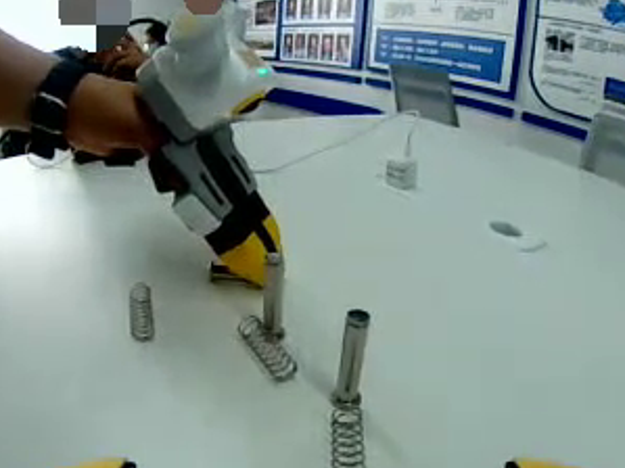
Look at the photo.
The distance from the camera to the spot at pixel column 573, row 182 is seventy-six centimetres.
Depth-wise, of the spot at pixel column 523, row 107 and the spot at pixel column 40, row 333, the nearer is the spot at pixel column 40, row 333.
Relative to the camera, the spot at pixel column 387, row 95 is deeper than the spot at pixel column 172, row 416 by two hundred sixty-four centimetres.
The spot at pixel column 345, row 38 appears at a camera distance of three hundred three centimetres.
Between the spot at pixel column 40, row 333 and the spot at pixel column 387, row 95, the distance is two hundred eighty-six centimetres.
